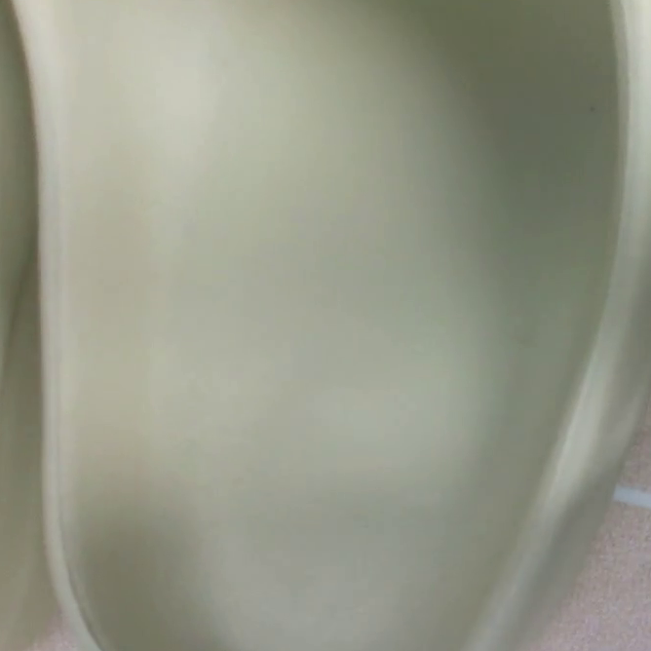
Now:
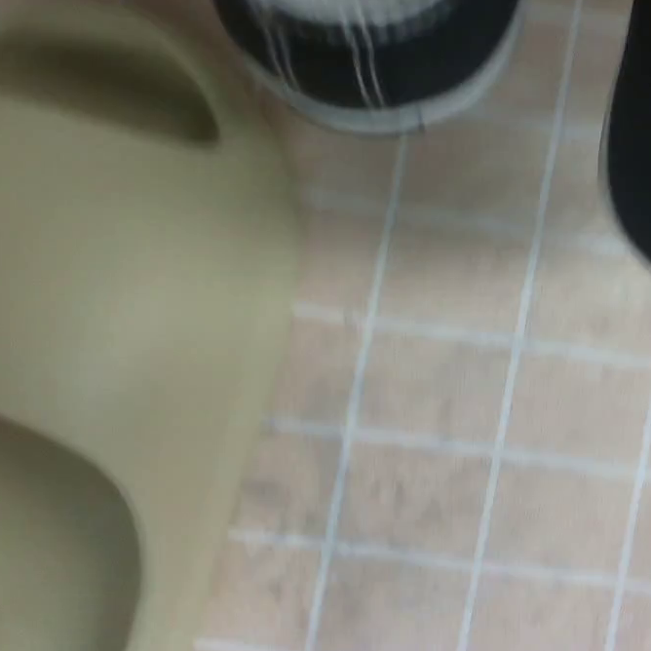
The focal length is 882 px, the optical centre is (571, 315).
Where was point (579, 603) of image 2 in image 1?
out of view
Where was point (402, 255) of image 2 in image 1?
out of view
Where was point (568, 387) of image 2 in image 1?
out of view
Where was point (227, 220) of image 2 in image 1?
out of view
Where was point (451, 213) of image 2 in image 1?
out of view
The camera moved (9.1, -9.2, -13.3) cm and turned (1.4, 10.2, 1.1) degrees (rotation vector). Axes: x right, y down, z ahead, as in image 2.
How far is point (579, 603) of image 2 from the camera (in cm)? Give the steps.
Same point in image 1: out of view, so can't triangulate
Estimated depth ≈ 30.2 cm
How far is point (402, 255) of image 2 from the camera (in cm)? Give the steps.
Same point in image 1: out of view, so can't triangulate
Estimated depth ≈ 30.2 cm
